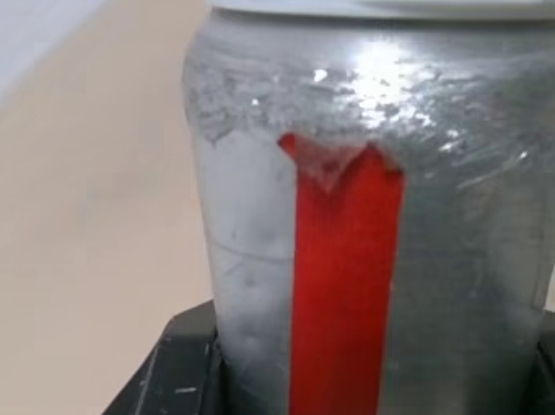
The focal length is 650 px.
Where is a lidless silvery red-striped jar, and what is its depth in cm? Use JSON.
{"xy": [386, 80], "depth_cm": 5.7}
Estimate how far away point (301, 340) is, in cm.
6.4
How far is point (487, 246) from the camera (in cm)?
6.0
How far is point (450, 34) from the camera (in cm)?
5.8
